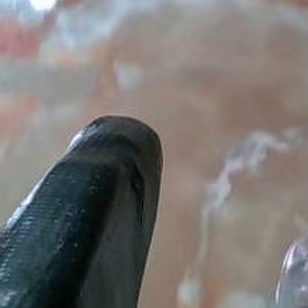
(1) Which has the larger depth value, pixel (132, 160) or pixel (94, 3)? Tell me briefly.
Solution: Pixel (94, 3), I'd say.
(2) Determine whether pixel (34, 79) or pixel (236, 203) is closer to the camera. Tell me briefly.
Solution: Pixel (236, 203), by the look of it.
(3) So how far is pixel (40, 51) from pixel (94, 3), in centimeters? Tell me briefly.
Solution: 5.3 cm
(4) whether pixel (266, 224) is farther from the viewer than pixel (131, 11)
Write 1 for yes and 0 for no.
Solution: 0
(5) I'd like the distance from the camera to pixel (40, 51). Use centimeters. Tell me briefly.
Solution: 38.0 cm from the camera.
